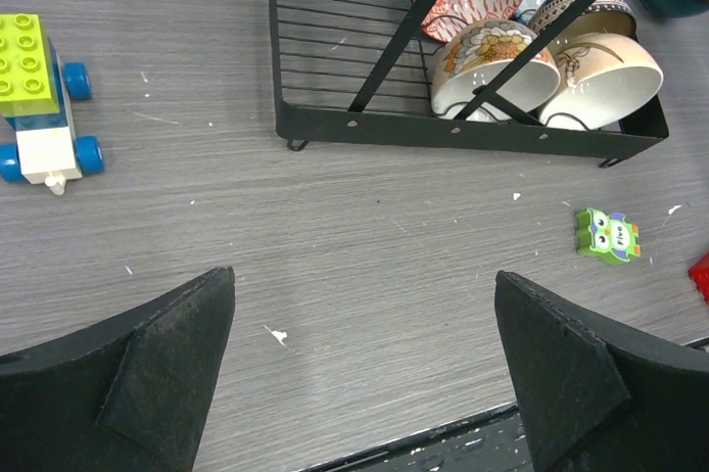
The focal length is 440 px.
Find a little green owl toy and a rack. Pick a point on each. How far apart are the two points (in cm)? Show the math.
Little green owl toy: at (607, 236), depth ≈ 46.3 cm
Rack: at (353, 53), depth ≈ 44.5 cm
Offset across the image ≈ 32.4 cm
Depth offset = 46.3 − 44.5 = 1.8 cm
Total distance = √(offset across the image² + depth offset²) = √(32.4² + 1.8²) = 32.4 cm
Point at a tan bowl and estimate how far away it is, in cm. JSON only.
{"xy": [610, 68], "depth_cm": 39.1}
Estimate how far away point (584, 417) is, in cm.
8.8
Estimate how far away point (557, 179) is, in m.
0.488
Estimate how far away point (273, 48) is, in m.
0.361
